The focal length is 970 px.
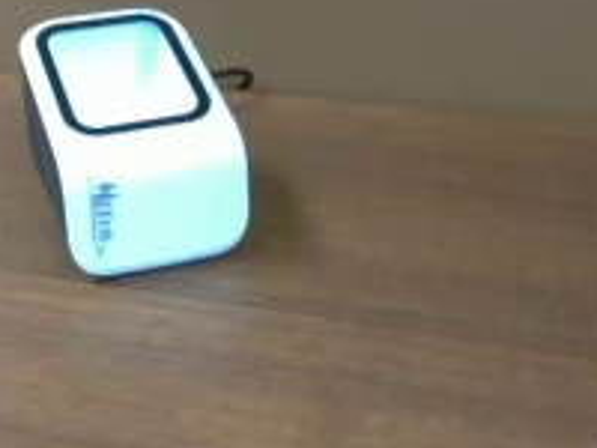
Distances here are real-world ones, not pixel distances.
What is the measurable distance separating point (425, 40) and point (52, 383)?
34.1 cm

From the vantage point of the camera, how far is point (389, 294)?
457mm

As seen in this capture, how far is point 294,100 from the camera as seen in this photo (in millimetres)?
633

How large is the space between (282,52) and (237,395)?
0.977 feet

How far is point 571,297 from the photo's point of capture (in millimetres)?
466

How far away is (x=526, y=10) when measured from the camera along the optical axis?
601mm

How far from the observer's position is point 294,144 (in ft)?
1.900

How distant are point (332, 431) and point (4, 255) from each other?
185mm

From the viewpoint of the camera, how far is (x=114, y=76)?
1.529 ft

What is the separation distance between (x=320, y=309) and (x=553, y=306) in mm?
102

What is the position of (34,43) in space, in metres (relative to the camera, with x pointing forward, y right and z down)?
(0.470, -0.133, -0.091)

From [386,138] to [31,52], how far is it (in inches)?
8.87

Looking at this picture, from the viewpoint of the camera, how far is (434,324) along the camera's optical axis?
440mm

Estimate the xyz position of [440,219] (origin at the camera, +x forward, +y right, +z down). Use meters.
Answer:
(0.515, 0.069, -0.003)

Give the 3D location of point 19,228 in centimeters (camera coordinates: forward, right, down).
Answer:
(48.2, -14.3, 0.3)

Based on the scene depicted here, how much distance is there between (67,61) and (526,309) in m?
0.242

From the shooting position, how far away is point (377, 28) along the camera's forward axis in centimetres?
61.4

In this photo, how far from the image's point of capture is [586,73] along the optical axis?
61.9 cm
